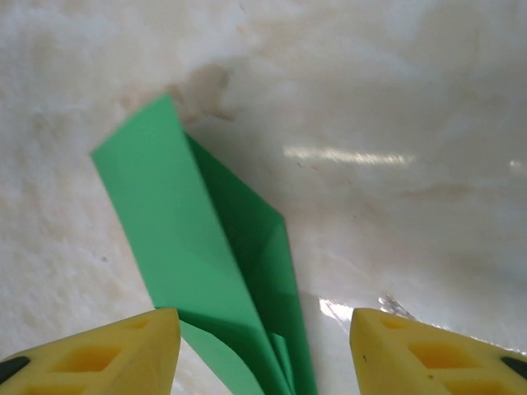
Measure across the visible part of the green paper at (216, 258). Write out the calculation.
Actual size: about 13.9 cm
Opposite edges: (110, 138), (311, 367)
Apparent size = sqrt((311 - 110)^2 + (367 - 138)^2) = 305 px
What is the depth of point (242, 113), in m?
0.15
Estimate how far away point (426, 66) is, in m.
0.11
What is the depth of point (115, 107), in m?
0.19
